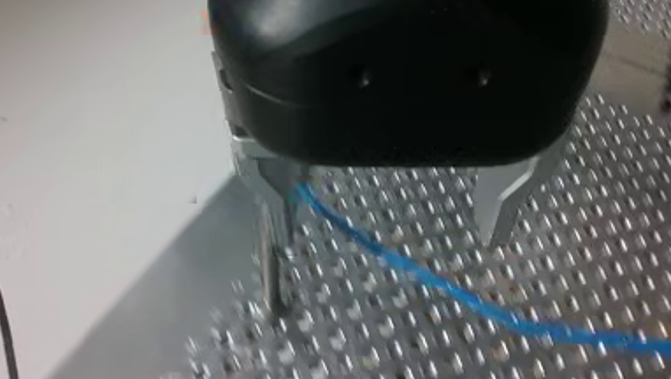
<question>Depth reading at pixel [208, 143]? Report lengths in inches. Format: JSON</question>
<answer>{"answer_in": 14.6}</answer>
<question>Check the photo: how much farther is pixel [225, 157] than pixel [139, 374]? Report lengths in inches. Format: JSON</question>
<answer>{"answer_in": 3.8}</answer>
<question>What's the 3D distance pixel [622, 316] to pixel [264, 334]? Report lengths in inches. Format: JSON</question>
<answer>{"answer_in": 8.2}</answer>
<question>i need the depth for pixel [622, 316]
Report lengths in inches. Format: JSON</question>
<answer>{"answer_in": 12.2}</answer>
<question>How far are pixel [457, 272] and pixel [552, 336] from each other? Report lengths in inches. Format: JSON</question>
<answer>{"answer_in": 2.5}</answer>
